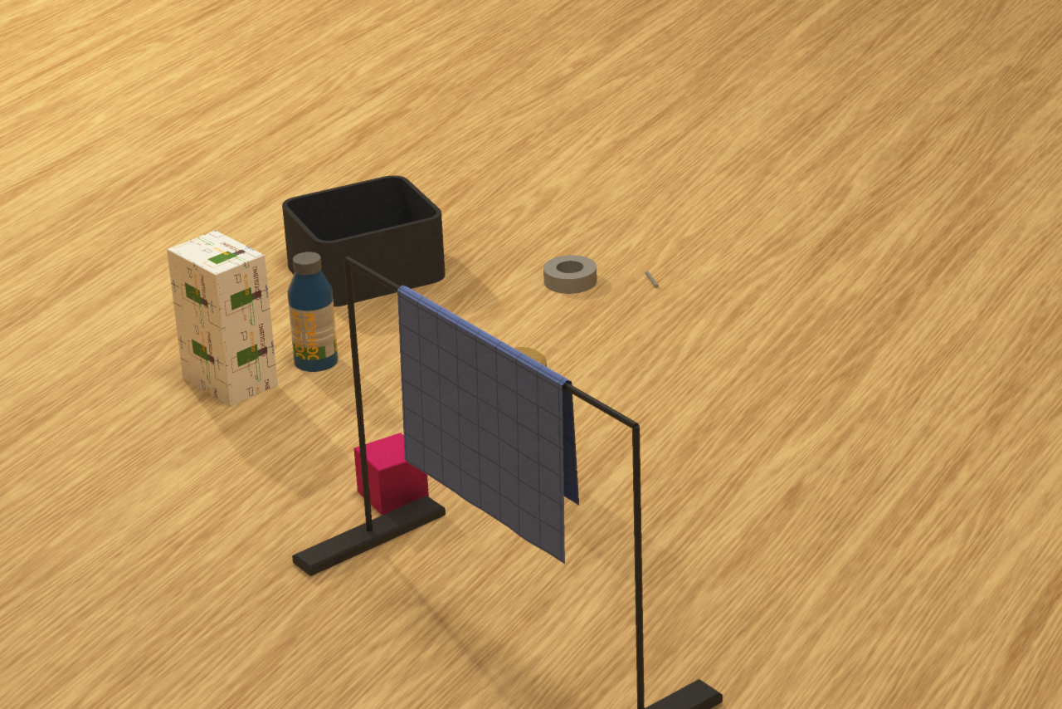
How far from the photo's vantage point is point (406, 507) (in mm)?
2296

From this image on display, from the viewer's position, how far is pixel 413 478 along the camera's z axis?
90.84 inches

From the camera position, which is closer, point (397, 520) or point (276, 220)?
point (397, 520)

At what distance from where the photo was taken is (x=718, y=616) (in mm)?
2137

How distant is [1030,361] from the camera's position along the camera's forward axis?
2529 millimetres

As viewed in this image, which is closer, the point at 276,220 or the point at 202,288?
the point at 202,288

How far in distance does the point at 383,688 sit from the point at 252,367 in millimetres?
555

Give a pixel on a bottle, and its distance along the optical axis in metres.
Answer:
[312, 315], 2.534 metres

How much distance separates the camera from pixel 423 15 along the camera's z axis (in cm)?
352.3

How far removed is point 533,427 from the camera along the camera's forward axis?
6.405 ft

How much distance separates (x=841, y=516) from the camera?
7.463ft

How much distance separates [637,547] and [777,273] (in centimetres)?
89.7

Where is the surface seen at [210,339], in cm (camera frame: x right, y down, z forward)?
(-34.1, -1.5, 248.8)

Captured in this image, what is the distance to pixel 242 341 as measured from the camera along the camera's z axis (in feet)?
8.160

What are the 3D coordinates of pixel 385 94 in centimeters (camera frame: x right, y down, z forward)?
(-20.3, -36.2, 325.7)

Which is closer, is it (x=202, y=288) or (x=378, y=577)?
(x=378, y=577)

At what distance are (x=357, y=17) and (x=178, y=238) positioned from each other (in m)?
0.763

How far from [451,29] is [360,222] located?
72.6 cm
